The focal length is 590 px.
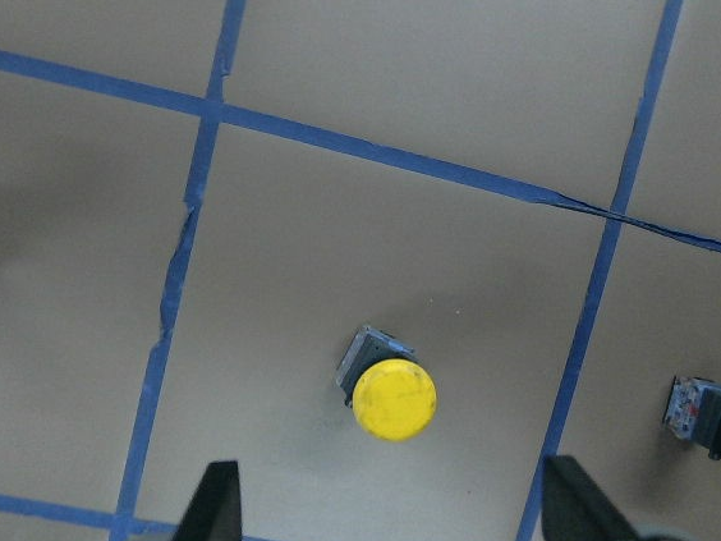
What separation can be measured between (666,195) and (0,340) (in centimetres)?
38.4

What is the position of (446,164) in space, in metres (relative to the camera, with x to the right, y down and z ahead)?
(0.048, -0.059, 0.334)

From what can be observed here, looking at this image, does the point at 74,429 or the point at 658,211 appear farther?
the point at 658,211

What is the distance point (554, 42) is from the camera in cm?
33.4

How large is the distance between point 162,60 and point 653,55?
273 mm

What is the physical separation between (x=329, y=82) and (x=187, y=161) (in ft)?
0.286

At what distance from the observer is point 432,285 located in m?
0.342

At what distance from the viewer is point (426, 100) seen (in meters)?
0.328

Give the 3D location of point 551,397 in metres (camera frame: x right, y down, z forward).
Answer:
(0.114, 0.076, 0.360)

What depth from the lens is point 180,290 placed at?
0.323 meters

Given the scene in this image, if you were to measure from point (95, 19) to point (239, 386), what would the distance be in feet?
0.684

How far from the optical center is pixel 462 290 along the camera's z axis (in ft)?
1.131

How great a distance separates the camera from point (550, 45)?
33.4 cm

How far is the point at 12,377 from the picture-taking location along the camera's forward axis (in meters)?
0.316

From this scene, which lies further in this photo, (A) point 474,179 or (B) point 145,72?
(A) point 474,179

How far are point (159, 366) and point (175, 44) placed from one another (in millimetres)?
173

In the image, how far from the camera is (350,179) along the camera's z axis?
0.328 meters

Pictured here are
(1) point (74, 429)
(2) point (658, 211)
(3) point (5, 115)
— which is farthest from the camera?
(2) point (658, 211)

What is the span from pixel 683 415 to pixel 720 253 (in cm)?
9.9

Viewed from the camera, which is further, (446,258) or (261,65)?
(446,258)

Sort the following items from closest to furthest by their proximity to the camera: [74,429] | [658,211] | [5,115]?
1. [5,115]
2. [74,429]
3. [658,211]

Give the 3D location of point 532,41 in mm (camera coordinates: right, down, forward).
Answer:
(95, -127, 332)

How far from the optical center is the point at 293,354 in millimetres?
336
